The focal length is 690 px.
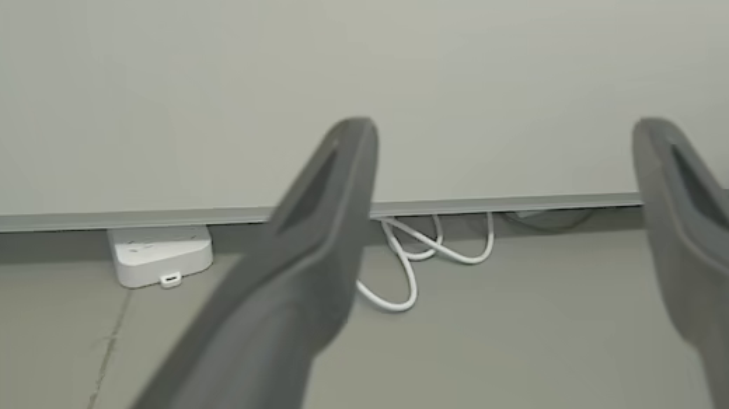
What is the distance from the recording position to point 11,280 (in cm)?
80.3

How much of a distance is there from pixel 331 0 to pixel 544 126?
0.899 feet

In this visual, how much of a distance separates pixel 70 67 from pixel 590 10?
1.596 ft

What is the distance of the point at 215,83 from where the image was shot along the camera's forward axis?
680mm

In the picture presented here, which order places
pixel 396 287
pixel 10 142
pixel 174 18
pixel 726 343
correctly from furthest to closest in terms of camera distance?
1. pixel 396 287
2. pixel 10 142
3. pixel 174 18
4. pixel 726 343

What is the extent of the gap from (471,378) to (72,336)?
38.3cm

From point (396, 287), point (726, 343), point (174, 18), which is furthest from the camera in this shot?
point (396, 287)

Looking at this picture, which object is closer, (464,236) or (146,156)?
(146,156)

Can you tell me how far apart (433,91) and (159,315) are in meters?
0.354

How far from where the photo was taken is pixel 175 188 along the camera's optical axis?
75.6cm

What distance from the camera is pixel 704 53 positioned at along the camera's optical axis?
0.696 metres

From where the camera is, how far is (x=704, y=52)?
69.5 centimetres

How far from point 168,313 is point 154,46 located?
0.275 m

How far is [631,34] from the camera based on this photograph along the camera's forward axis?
67.5 cm

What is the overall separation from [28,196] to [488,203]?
0.464m

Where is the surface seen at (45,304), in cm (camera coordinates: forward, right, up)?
(78.0, -30.6, -9.3)

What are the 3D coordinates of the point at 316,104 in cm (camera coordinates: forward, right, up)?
(70.3, -4.7, 10.0)

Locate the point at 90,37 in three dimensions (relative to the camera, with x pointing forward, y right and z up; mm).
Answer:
(644, -234, 148)

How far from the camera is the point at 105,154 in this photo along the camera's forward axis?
2.373ft

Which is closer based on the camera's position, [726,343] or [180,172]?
[726,343]

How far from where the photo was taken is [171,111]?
2.287 feet

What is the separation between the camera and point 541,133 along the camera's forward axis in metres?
0.750
